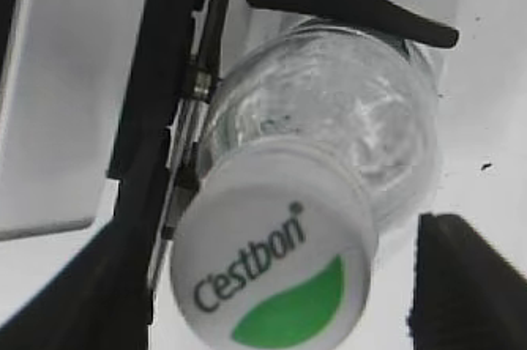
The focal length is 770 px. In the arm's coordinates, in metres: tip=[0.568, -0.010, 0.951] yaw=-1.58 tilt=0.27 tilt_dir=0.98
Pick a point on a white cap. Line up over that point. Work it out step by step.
White cap: at (276, 235)
Spot straight below the gripper: (282, 273)
Gap right in the image ≈ -0.001 m
Gap up in the image ≈ 0.008 m
Image right, in the arm's axes = (cos(yaw), sin(yaw)) = (cos(-1.58), sin(-1.58)) = (-0.009, -1.000)
Image up, in the arm's axes = (-sin(yaw), cos(yaw)) = (1.000, -0.009)
Move = gap right × image right + gap up × image up = -0.001 × (-0.009, -1.000) + 0.008 × (1.000, -0.009) = (0.008, 0.001) m
Target = tip + move = (0.568, -0.010) + (0.008, 0.001) = (0.576, -0.009) m
Length of the move = √(0.008² + 0.001²) = 0.008 m
Already lined up (within 0.02 m)? 0.008 < 0.02, so yes
